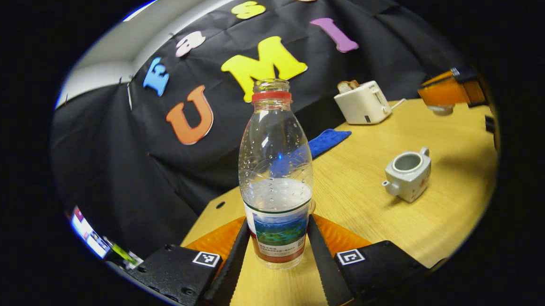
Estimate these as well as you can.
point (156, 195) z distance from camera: 60.5cm
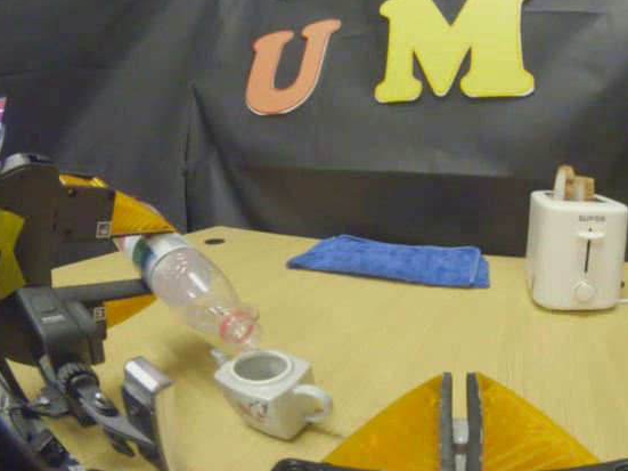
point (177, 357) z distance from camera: 37.5cm
